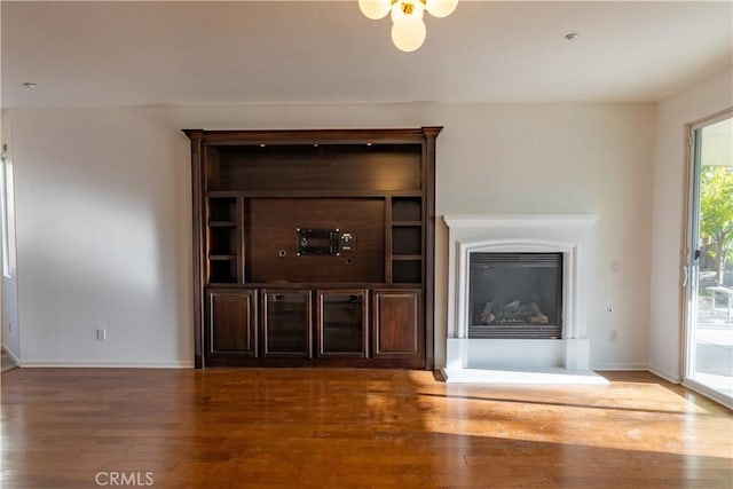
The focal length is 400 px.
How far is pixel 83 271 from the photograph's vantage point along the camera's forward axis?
4.11 metres

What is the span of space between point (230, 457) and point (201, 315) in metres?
1.93

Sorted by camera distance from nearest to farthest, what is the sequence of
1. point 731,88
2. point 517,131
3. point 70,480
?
point 70,480 < point 731,88 < point 517,131

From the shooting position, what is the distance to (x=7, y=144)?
13.5 feet

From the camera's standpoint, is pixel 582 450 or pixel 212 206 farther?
pixel 212 206

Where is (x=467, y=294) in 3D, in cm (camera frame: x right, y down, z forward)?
(100, 50, 395)

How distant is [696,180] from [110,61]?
15.9 ft

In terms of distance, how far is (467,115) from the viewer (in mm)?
3990

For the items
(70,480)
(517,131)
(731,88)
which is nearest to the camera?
(70,480)

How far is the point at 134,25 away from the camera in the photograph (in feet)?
8.04

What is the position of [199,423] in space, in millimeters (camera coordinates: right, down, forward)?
(-1187, 1272, 2855)

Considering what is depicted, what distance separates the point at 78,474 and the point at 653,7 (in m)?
4.17

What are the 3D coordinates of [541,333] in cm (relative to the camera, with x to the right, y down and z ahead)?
(172, 88, 395)

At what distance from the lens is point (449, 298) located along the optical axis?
3.97m

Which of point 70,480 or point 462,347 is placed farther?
point 462,347

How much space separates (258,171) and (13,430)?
284cm

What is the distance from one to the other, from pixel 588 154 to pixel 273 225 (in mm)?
3255

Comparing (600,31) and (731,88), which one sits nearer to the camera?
(600,31)

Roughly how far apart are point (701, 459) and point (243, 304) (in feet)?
12.1

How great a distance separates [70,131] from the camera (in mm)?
4066

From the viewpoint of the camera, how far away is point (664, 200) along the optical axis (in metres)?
3.78

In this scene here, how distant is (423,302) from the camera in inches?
156

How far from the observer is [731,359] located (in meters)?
3.18
